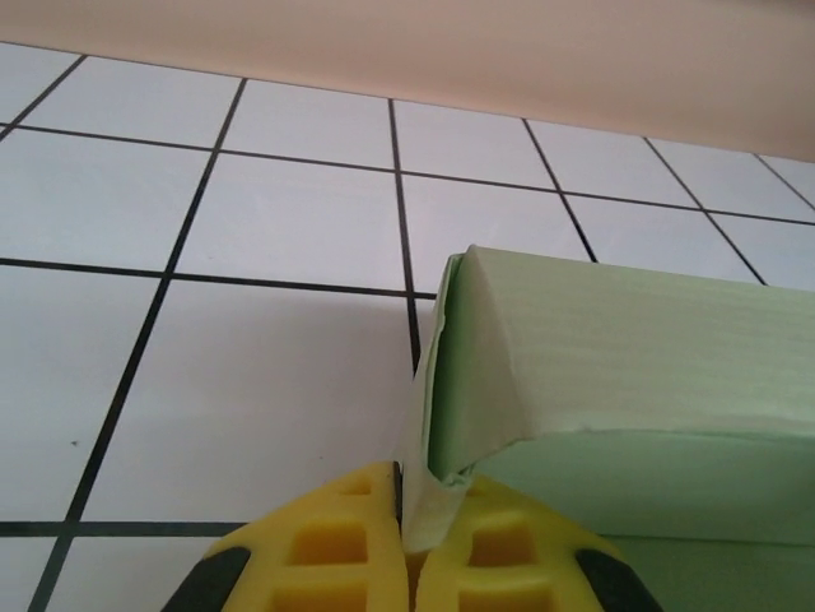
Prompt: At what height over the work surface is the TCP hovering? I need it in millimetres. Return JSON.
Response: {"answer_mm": 59}

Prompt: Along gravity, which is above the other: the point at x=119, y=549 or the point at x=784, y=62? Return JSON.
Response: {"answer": "point at x=784, y=62"}

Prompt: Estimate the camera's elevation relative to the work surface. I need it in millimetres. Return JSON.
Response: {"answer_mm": 148}

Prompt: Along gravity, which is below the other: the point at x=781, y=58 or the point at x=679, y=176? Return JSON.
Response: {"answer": "point at x=679, y=176"}

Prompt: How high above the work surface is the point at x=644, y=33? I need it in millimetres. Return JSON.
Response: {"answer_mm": 61}

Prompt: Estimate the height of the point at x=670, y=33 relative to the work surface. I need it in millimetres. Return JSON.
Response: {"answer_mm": 64}

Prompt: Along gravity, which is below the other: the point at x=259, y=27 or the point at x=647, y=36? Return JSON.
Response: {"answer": "point at x=259, y=27"}

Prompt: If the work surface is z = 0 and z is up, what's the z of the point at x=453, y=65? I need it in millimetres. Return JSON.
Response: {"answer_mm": 17}

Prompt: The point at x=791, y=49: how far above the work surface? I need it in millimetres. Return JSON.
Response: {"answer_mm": 67}

